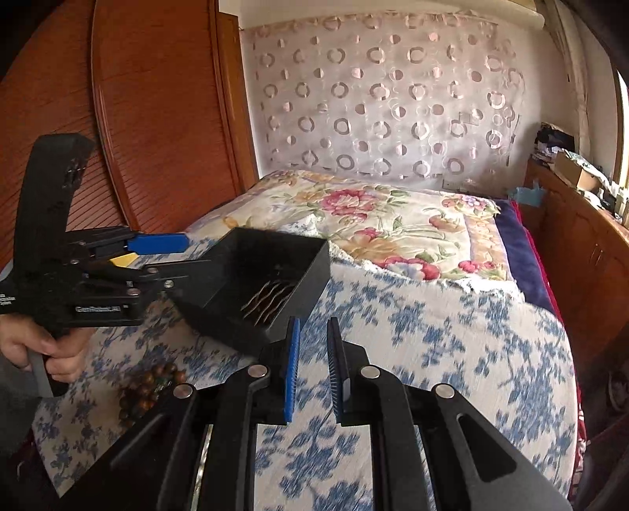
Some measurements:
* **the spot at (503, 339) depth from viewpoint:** 18.3 cm.
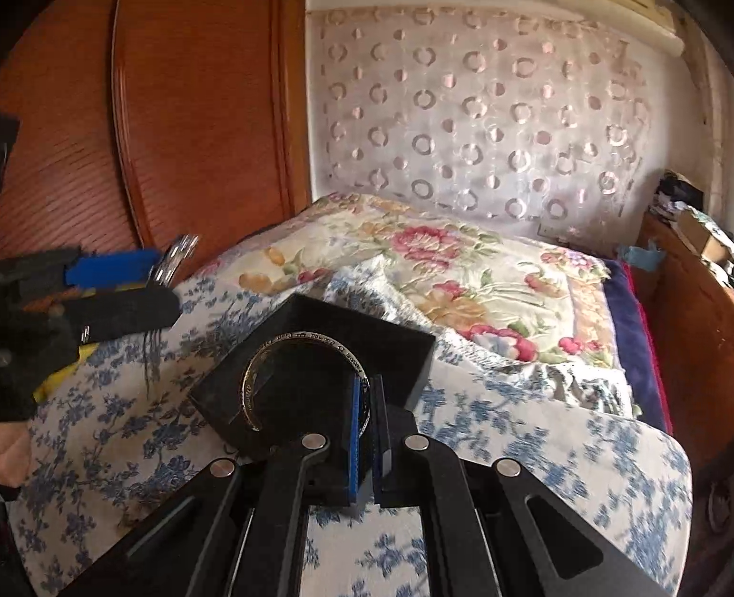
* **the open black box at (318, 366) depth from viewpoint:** 24.2 cm.
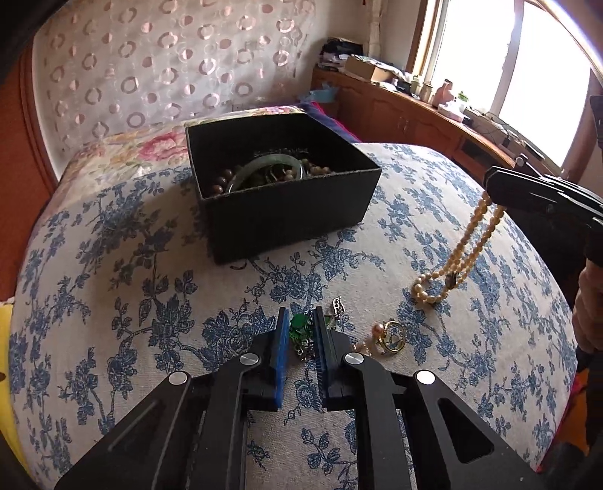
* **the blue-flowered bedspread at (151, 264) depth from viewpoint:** 14.7 cm.
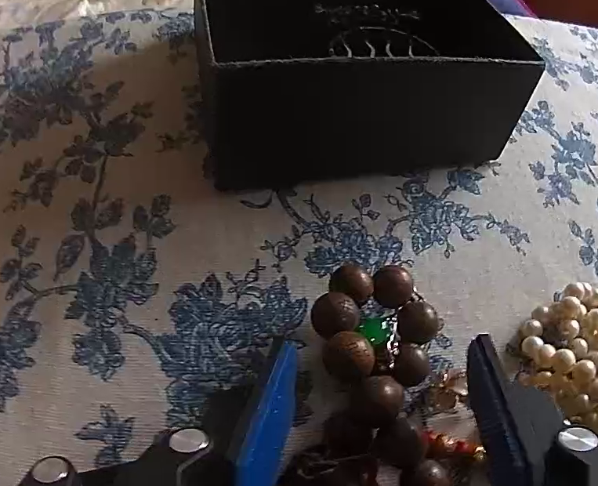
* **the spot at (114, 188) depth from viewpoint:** 18.0 cm.
